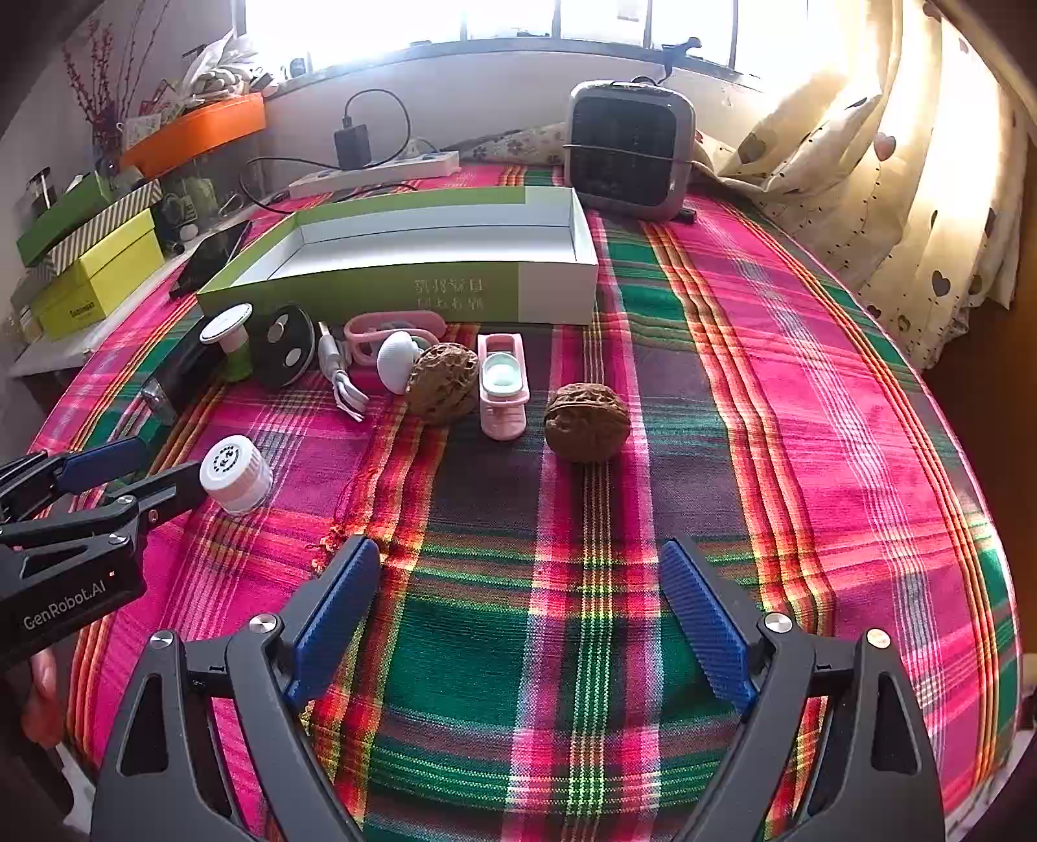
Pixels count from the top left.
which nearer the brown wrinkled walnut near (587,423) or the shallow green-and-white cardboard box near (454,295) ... the brown wrinkled walnut
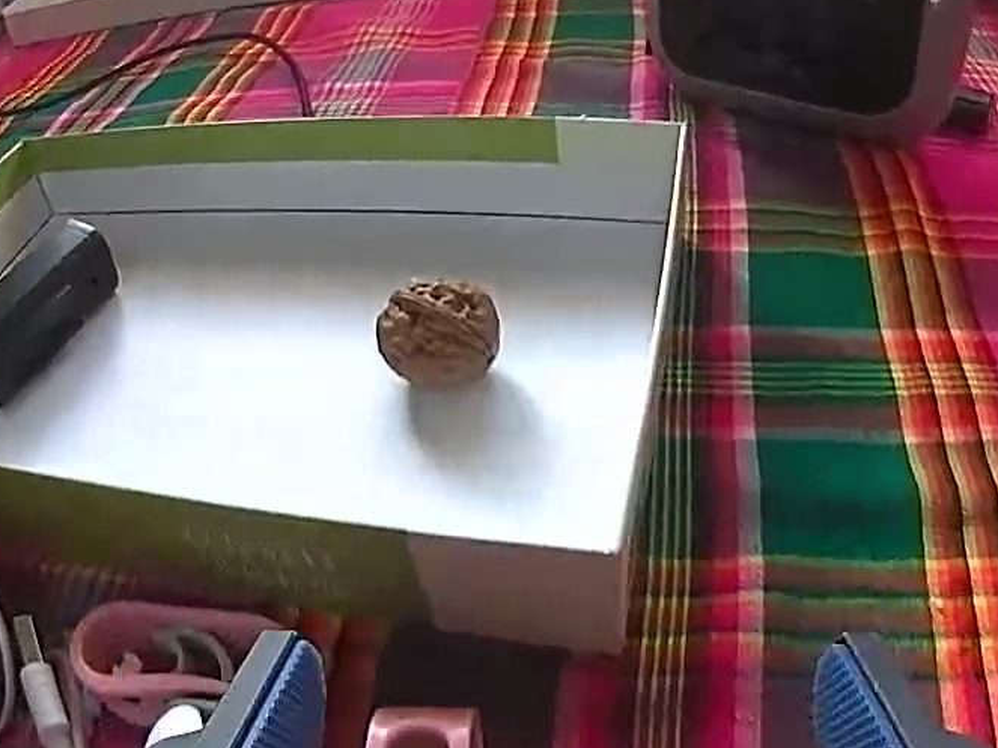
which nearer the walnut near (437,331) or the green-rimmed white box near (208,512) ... the green-rimmed white box
